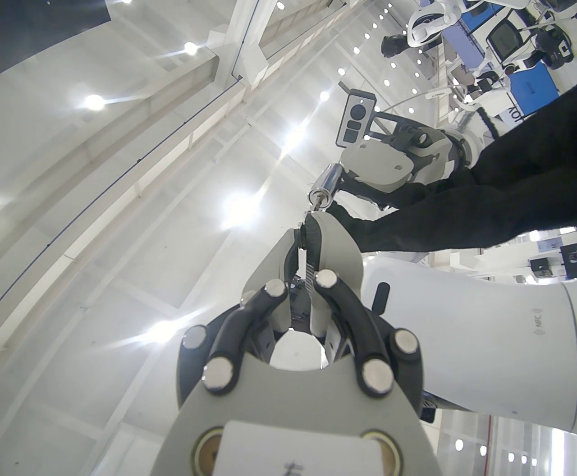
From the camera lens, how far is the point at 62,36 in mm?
1806

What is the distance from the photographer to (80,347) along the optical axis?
2404mm

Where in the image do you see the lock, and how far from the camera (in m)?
(326, 180), 0.152 m

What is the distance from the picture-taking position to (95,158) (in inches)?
106.41

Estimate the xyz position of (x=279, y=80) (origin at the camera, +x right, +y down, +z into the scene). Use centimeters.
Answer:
(-0.5, -285.1, 416.3)

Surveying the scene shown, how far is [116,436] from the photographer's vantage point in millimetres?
2430

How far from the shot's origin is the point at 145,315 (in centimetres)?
275.8

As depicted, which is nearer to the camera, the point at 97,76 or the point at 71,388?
the point at 71,388

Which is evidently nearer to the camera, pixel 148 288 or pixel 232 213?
pixel 148 288

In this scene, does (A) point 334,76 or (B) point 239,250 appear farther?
(A) point 334,76

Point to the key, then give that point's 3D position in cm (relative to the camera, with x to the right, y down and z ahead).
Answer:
(302, 237), at (1.3, 0.6, 12.4)

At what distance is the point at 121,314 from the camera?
2657 mm

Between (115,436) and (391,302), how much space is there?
3983 mm

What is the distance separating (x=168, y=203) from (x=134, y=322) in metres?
1.676

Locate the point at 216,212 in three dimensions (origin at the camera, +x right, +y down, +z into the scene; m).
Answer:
(-1.013, -0.217, 3.422)

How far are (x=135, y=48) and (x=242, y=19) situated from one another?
1.628 meters

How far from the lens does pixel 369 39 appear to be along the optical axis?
478.2 cm

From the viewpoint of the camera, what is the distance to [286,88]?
4146 millimetres

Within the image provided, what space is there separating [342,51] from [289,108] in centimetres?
201.8
